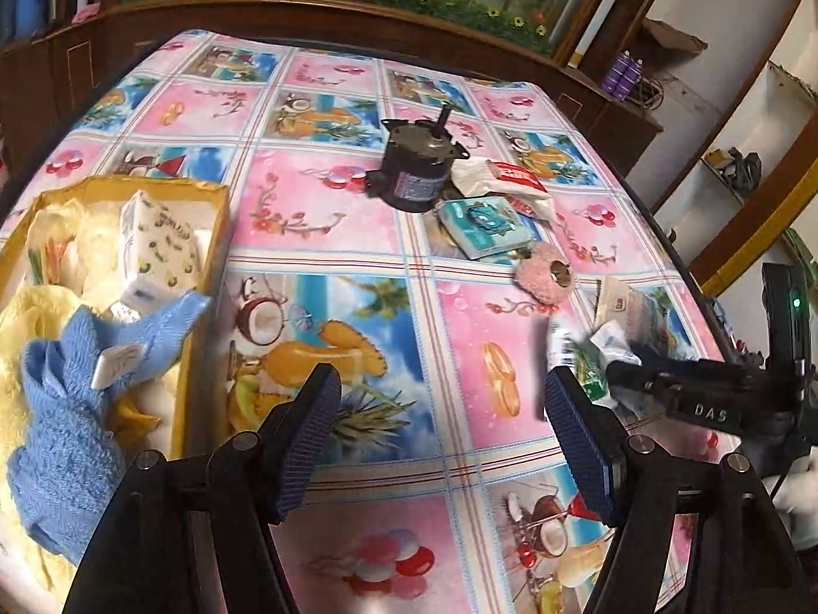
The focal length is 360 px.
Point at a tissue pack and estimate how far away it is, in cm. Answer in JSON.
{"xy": [484, 219], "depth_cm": 29.8}
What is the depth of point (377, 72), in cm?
48.2
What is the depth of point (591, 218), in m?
0.40
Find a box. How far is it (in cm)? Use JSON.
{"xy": [208, 275], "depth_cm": 15.5}
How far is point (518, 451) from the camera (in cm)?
19.8
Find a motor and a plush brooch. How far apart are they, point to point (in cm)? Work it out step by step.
Motor: at (414, 166), depth ≈ 26.1 cm
Plush brooch: at (543, 272), depth ≈ 27.2 cm
Gap across the image ≈ 12.6 cm
Depth gap = 27.2 − 26.1 = 1.1 cm
Total distance = √(gap across the image² + depth gap²) = √(12.6² + 1.1²) = 12.6 cm
